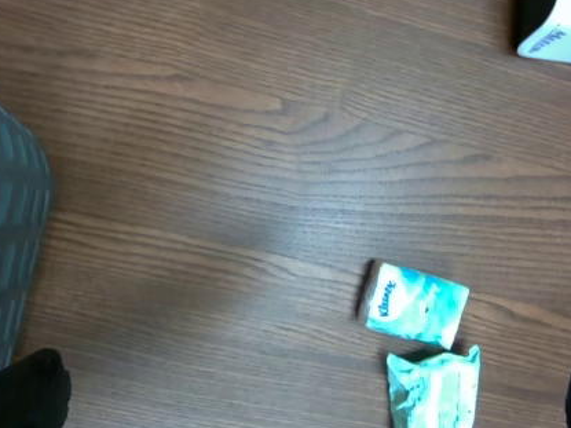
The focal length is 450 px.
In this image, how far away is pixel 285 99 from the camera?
36.0 centimetres

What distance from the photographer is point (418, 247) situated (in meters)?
0.37

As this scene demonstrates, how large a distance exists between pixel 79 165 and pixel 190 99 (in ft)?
0.32

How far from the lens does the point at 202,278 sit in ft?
1.15

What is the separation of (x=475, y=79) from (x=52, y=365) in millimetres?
391

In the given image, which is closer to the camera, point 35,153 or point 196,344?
point 35,153

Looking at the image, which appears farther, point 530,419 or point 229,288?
point 530,419

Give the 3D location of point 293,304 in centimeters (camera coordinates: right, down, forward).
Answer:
(0.7, 7.3, 35.9)

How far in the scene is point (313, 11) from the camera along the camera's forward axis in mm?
364

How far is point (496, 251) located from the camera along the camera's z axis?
1.258ft

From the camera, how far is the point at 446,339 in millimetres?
345

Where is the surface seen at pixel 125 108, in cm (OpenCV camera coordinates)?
(-12.2, -8.1, 34.4)

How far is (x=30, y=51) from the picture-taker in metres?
0.34

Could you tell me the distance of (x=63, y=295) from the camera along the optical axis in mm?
336

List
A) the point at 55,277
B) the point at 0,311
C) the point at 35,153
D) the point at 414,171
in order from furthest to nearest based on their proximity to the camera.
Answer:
the point at 414,171, the point at 55,277, the point at 35,153, the point at 0,311

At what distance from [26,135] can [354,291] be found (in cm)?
25.7

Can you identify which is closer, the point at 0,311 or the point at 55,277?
the point at 0,311

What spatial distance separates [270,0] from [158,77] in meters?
0.11

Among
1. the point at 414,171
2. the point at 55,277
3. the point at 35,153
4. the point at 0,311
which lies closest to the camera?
the point at 0,311

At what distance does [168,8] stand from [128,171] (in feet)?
0.43

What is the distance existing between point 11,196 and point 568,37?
405 mm

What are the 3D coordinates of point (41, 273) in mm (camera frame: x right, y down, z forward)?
(-182, 44, 334)

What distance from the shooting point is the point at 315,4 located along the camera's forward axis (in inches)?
14.35
